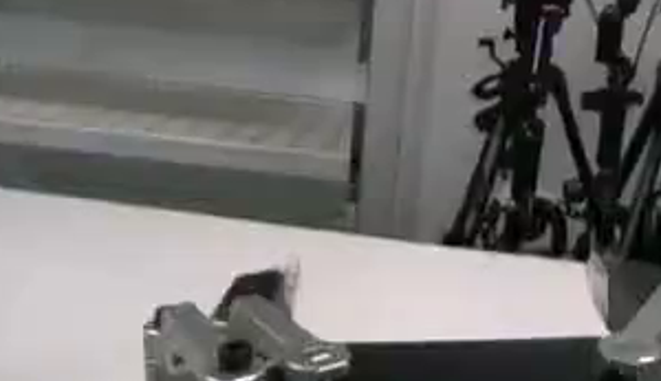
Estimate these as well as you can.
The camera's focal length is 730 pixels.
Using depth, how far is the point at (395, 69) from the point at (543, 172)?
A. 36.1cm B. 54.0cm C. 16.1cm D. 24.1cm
A.
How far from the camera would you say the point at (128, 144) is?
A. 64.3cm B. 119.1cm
B.
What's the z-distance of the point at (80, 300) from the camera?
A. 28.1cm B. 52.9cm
B.
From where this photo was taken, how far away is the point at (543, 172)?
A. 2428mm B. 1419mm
B.
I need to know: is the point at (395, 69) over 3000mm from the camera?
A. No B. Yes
A.
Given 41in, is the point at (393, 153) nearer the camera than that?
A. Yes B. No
B.
